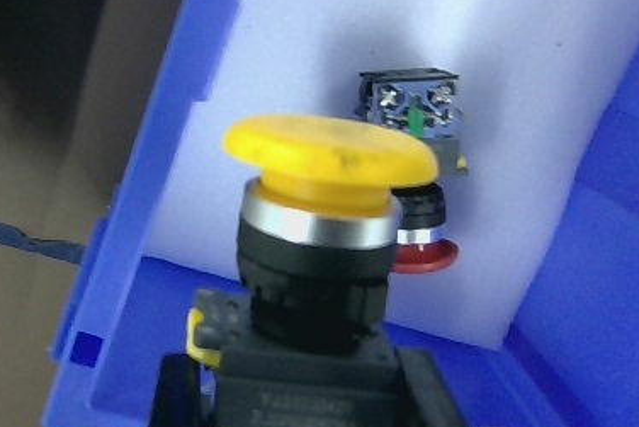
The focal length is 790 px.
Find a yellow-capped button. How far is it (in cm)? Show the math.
Location: (332, 167)
Edge pixels: (228, 151), (428, 181)
Size in the image = √((428 - 228)² + (181 - 151)²) = 202 px
Actual size ≈ 4.0 cm
Distance = focal length · actual size / size in the image = 790 · 4.0 / 202 = 15.6 cm
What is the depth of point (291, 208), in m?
0.149
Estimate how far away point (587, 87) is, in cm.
33.4
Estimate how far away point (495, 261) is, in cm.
34.8
